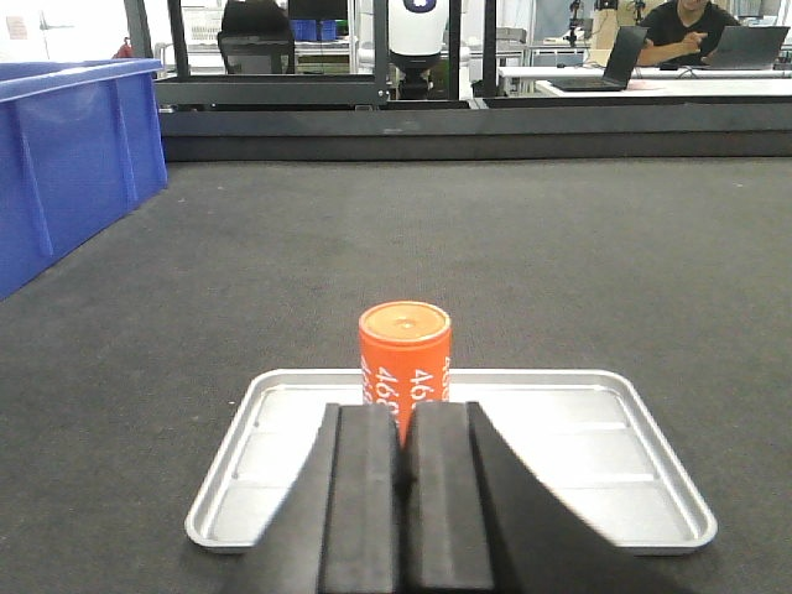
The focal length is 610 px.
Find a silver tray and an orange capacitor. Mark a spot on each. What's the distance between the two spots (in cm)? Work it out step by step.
Silver tray: pixel (594, 434), depth ≈ 34.6 cm
Orange capacitor: pixel (404, 359), depth ≈ 28.5 cm
Gap in the image plane ≈ 11.9 cm
Depth gap = 34.6 - 28.5 = 6.1 cm
Distance = sqrt(gap in the image plane^2 + depth gap^2) = sqrt(11.9^2 + 6.1^2) = 13.4 cm
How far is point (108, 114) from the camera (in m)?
0.692
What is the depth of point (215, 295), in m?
0.532
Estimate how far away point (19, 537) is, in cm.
28.7
